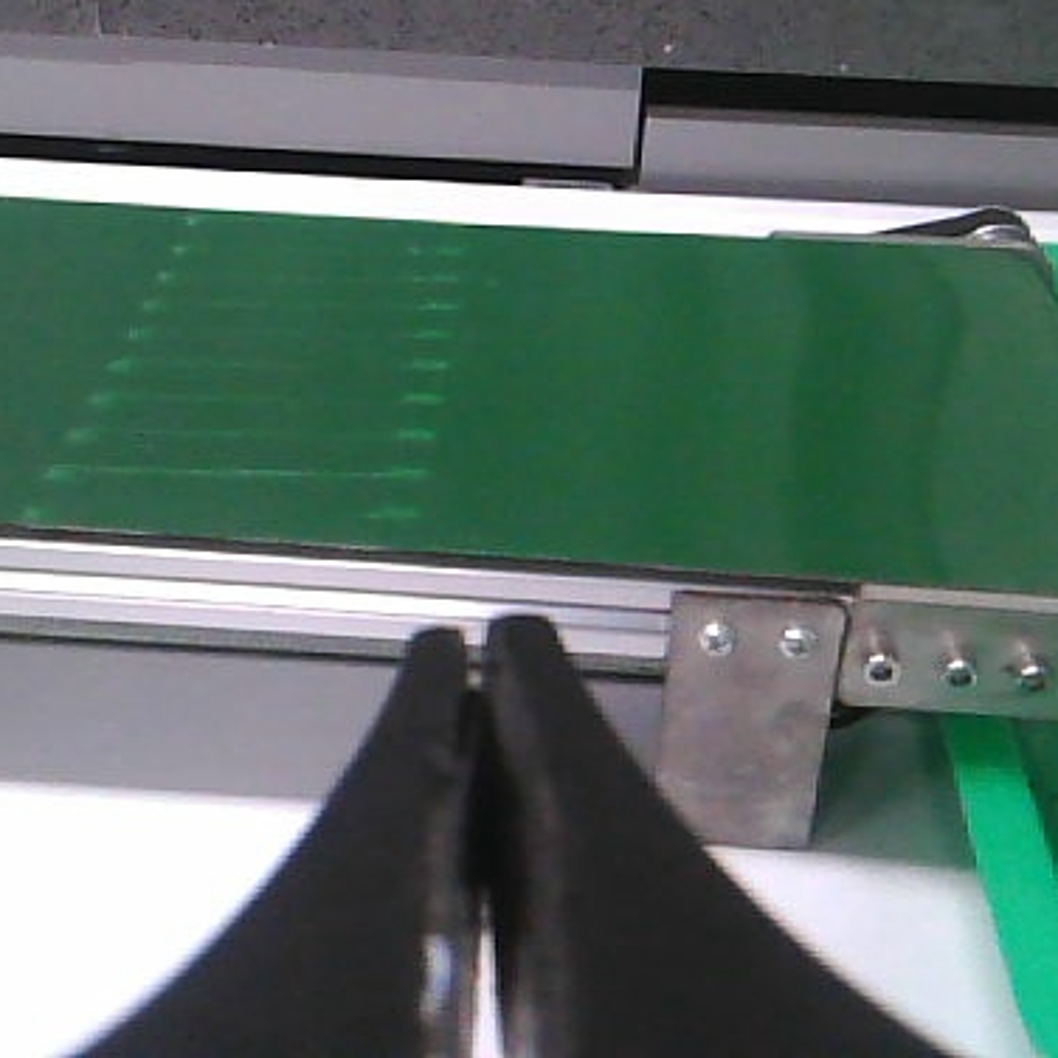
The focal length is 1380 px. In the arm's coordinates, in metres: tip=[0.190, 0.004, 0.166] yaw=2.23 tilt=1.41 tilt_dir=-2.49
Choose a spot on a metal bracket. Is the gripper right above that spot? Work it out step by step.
Metal bracket: at (974, 676)
Spot straight below the gripper: below the picture
Offset right in the picture ≈ 0.092 m
Offset up in the picture ≈ 0.116 m
Picture right, in the arm's axes = (cos(yaw), sin(yaw)) = (cos(2.23), sin(2.23)) = (-0.612, 0.790)
Picture up, in the arm's axes = (-sin(yaw), cos(yaw)) = (-0.790, -0.612)
Move = offset right × picture right + offset up × picture up = 0.092 × (-0.612, 0.790) + 0.116 × (-0.790, -0.612) = (-0.148, 0.002) m
Goal = tip + move = (0.190, 0.004) + (-0.148, 0.002) = (0.042, 0.006) m
Distance to move = √((-0.148)² + 0.002²) = 0.148 m
Lined up (within 0.02 m)? 0.148 ≥ 0.02, so no
